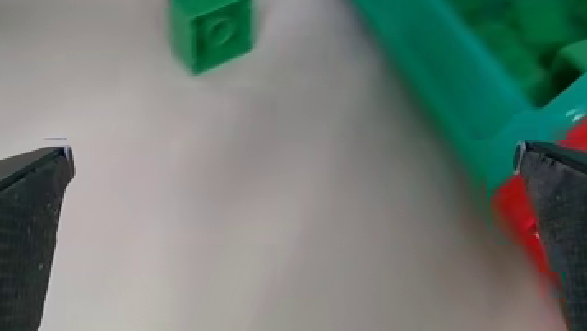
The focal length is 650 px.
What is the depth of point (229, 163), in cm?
25.6
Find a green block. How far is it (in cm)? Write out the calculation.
Position in the image: (212, 22)
Edge pixels: (172, 37), (251, 10)
Apparent size = sqrt((251 - 172)^2 + (37 - 10)^2) = 83 px
Physical size: about 3.7 cm
Depth = focal length * physical size / apparent size = 650 * 3.7 / 83 = 29.0 cm
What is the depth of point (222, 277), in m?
0.221
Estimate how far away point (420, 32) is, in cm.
25.7
